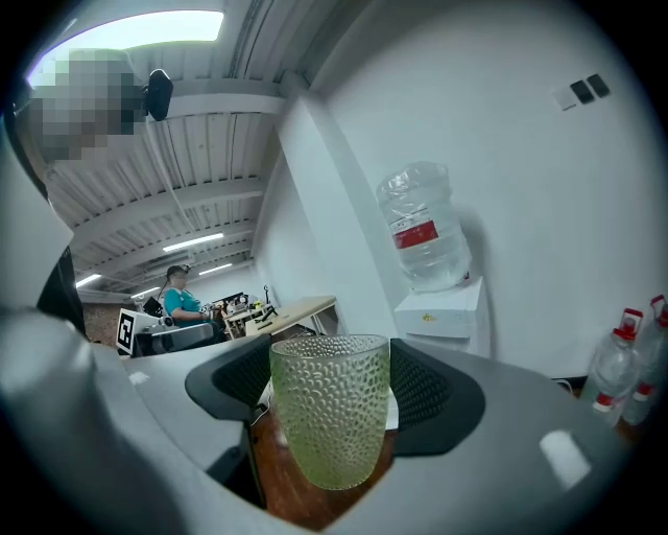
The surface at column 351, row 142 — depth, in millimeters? 1014 mm.
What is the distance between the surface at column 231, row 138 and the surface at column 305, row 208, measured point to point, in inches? 63.2 in.
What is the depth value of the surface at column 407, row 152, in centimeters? 75.5 cm.
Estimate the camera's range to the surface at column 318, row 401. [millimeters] 58 mm.
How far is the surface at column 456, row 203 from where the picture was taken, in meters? 0.651 m.
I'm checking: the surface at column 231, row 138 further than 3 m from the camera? No.
